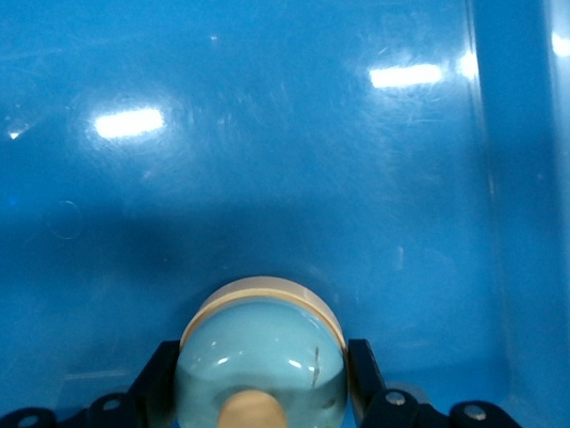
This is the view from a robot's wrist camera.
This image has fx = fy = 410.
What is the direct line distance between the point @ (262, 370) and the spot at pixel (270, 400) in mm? 9 mm
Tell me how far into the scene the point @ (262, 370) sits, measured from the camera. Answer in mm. 124 mm
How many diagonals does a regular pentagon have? A regular pentagon has five diagonals.
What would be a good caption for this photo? A gripper holds a glossy, light blue rounded object over a blue tray.
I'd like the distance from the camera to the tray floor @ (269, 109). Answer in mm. 158 mm
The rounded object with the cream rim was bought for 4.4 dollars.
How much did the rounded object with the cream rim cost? It cost 4.4 dollars.
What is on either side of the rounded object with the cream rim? Black gripper fingers
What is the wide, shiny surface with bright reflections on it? The floor of a blue tray
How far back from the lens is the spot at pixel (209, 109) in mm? 161 mm
